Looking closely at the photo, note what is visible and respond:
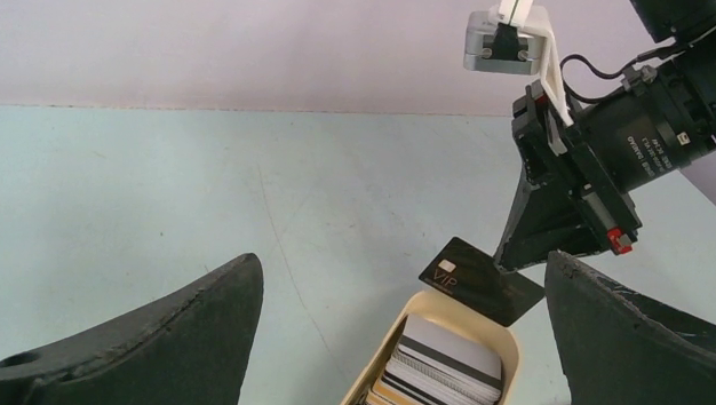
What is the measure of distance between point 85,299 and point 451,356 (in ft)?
0.93

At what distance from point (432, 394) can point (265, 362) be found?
12.9 cm

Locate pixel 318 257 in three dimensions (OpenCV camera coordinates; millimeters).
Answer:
(-36, 52, 468)

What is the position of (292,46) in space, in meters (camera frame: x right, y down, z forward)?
(-0.075, -0.181, 0.581)

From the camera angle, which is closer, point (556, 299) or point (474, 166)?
point (556, 299)

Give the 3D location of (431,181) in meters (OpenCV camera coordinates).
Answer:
(0.090, -0.026, 0.592)

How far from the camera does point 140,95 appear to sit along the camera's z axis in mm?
571

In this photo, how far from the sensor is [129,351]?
3.24 inches

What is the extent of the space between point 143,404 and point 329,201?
17.41 inches

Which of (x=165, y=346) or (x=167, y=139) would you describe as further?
(x=167, y=139)

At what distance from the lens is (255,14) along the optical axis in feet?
1.78

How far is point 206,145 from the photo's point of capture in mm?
550

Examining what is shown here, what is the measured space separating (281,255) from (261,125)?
20.1cm

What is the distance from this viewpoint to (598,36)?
70.9 centimetres

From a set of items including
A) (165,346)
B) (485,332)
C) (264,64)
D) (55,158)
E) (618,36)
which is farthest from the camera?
(618,36)

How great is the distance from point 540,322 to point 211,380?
0.42 metres

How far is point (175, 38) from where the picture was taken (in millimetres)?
537

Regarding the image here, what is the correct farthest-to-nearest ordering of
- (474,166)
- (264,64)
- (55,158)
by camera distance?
1. (474,166)
2. (264,64)
3. (55,158)

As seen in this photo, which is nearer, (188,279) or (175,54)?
(188,279)

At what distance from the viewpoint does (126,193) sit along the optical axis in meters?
0.48

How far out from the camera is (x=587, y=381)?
0.11 metres

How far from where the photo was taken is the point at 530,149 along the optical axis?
27.5 centimetres

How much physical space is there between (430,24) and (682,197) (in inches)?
18.40
